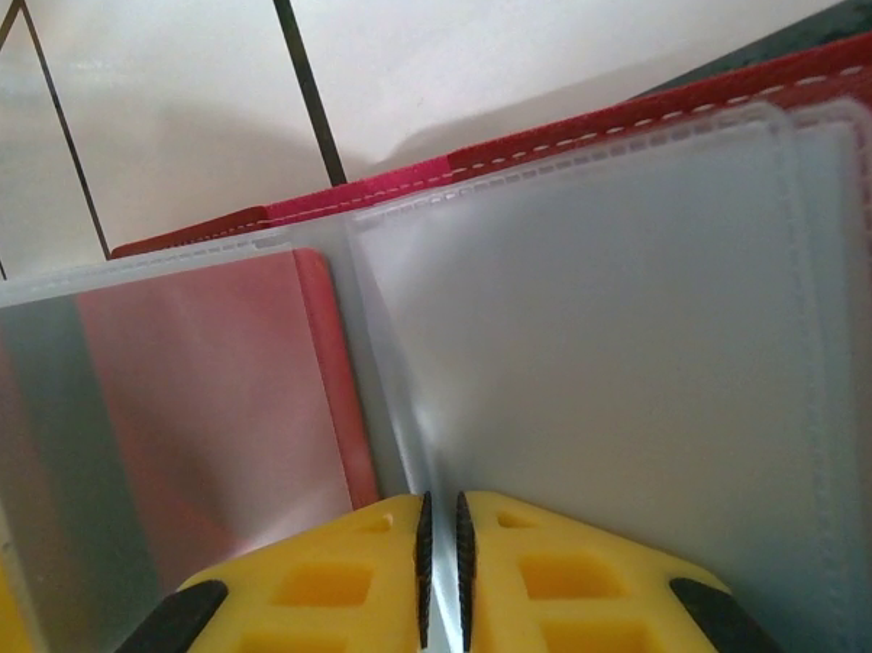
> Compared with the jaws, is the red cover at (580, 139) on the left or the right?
Right
